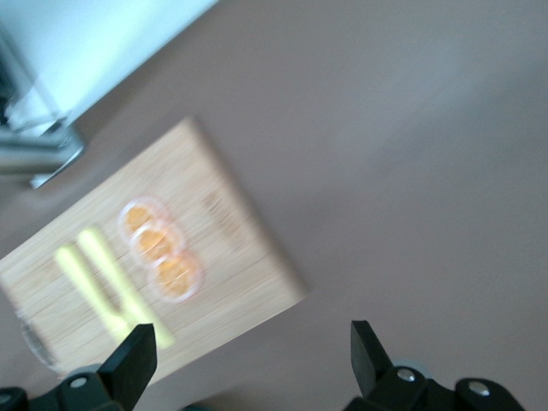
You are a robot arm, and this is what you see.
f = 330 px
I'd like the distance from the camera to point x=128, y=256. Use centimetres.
Close to 39.2 centimetres.
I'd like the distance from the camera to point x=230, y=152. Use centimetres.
Close to 37.9 centimetres.
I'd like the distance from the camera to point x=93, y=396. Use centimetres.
Close to 9.6 centimetres.
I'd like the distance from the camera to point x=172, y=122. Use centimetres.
Close to 38.6 centimetres.
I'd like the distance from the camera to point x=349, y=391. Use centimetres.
Close to 39.1 centimetres.
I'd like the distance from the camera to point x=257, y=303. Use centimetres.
Close to 38.1 centimetres.
